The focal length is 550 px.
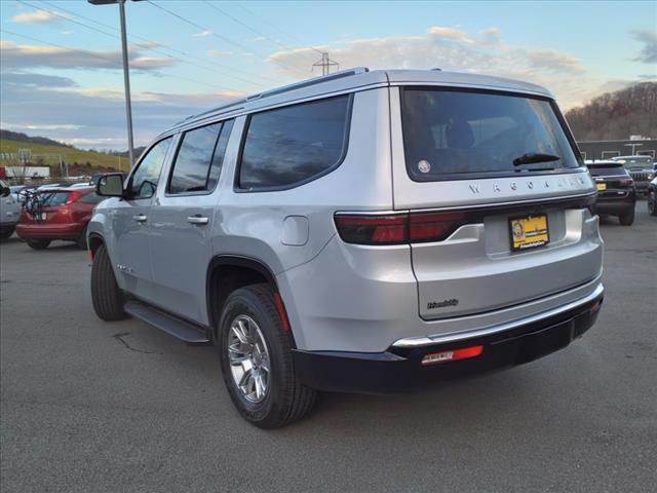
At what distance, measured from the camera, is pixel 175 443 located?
129 inches

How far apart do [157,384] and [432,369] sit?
7.98 ft

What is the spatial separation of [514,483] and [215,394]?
214cm

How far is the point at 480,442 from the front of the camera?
10.3 ft

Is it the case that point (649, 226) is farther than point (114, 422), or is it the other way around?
point (649, 226)

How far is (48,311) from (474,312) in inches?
224

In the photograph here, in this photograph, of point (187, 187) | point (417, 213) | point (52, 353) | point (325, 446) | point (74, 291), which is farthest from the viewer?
point (74, 291)

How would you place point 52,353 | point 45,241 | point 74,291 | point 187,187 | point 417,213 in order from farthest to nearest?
point 45,241 → point 74,291 → point 52,353 → point 187,187 → point 417,213

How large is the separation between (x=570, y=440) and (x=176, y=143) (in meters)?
3.50

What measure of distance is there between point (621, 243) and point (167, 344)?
9.04 metres

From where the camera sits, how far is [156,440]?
3.32m

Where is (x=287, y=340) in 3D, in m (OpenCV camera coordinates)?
(-0.22, 0.52, 3.03)

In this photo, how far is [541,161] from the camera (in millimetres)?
3172

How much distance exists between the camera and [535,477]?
109 inches

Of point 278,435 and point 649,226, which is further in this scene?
point 649,226

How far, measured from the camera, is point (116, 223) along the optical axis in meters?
5.29

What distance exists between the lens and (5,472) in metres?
3.02

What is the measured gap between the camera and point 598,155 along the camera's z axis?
66312mm

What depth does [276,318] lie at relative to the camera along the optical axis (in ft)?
10.2

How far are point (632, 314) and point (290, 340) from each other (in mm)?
4165

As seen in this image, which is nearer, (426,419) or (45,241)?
(426,419)

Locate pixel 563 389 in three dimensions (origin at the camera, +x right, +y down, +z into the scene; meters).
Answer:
(1.61, 0.98, 3.79)

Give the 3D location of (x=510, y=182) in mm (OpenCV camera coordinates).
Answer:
(946, -333, 2865)
